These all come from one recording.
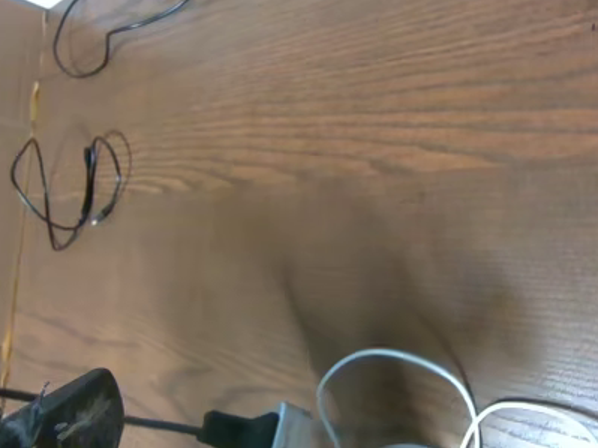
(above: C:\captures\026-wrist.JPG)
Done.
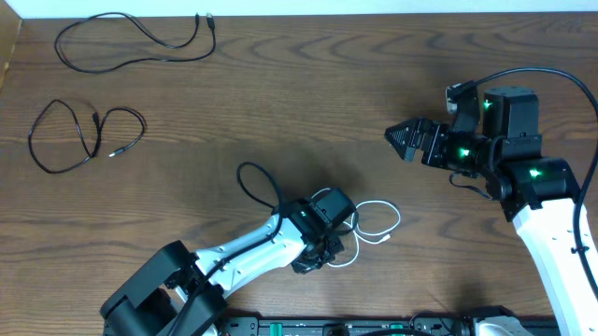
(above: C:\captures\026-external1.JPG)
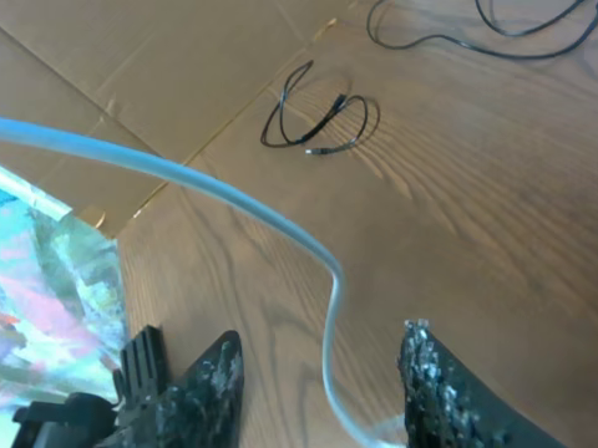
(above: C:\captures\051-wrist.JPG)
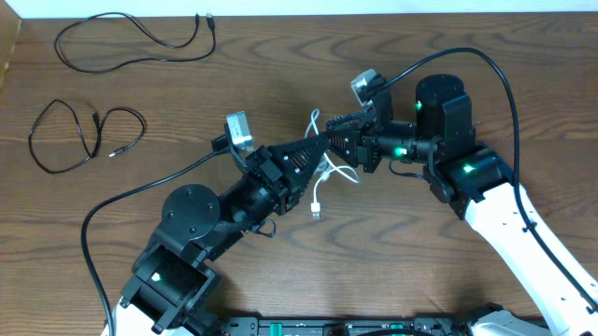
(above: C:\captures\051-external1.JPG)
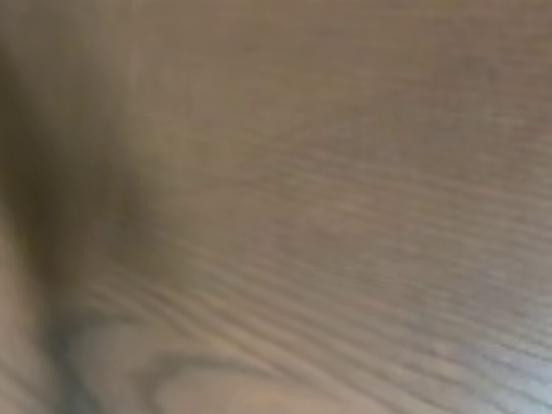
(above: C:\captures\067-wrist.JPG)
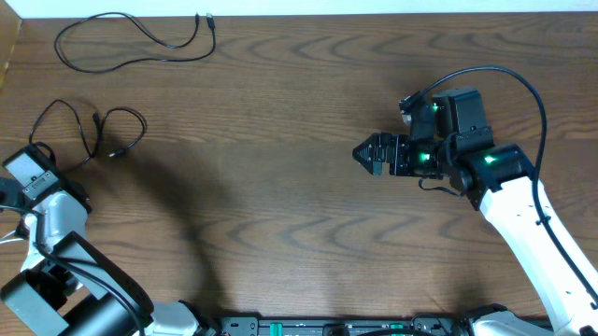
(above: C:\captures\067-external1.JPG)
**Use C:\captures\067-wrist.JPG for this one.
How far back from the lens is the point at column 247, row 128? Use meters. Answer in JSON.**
{"result_m": 0.378}

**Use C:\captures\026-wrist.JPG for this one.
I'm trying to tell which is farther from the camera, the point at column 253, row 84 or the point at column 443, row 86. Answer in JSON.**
{"result": "point at column 253, row 84"}

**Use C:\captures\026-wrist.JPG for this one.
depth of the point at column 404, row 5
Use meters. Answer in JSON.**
{"result_m": 0.367}

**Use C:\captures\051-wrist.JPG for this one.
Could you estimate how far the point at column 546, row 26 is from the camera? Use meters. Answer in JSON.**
{"result_m": 0.490}

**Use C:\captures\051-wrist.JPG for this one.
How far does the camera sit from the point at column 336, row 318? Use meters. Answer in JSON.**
{"result_m": 0.437}

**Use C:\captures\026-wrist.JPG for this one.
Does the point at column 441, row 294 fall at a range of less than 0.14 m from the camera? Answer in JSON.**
{"result": false}

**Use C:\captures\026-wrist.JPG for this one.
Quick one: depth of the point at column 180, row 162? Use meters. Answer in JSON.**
{"result_m": 0.563}

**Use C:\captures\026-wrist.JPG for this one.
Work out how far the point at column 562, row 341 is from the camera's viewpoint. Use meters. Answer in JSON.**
{"result_m": 0.263}

